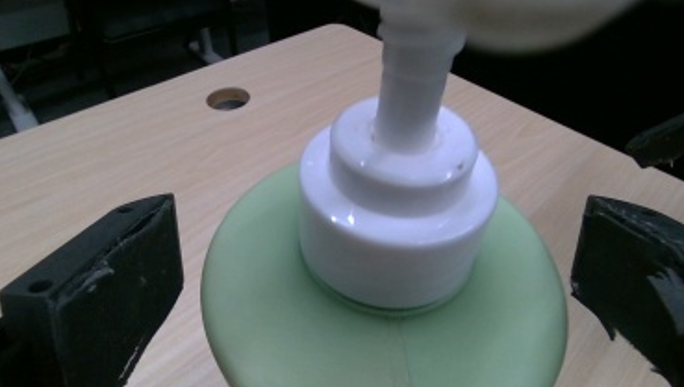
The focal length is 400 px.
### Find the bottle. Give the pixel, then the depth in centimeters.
(384, 334), 8 centimeters

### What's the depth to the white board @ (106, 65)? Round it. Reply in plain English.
I don't see a white board.

